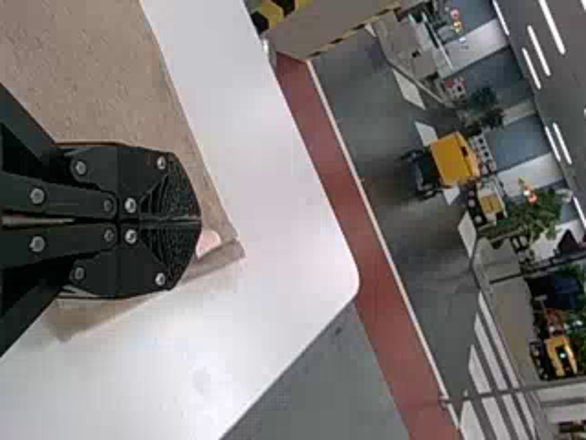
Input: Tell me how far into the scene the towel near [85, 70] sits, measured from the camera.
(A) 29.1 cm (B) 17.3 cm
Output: (A) 29.1 cm
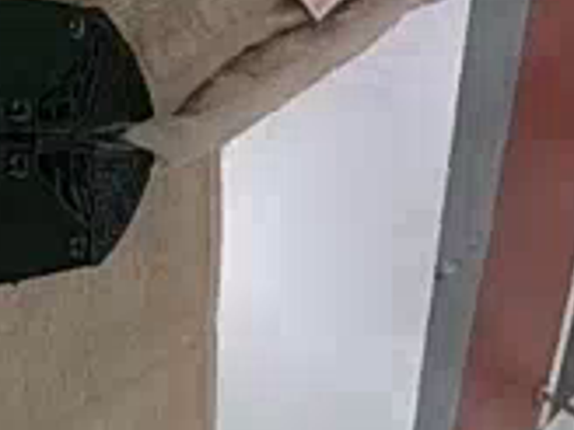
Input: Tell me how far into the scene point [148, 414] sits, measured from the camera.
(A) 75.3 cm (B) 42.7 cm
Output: (B) 42.7 cm
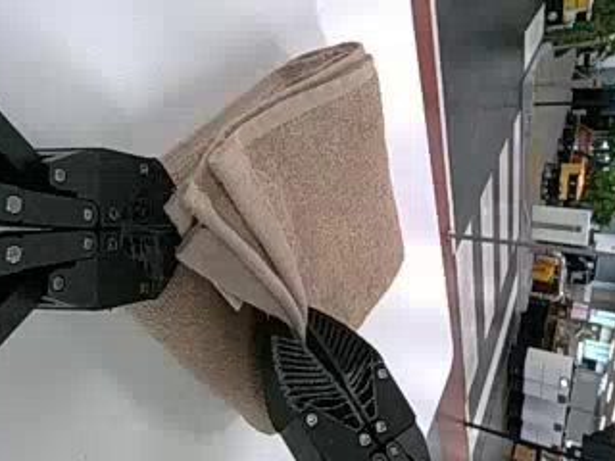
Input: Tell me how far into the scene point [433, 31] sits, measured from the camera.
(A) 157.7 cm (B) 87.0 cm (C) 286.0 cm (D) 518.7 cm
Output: (C) 286.0 cm
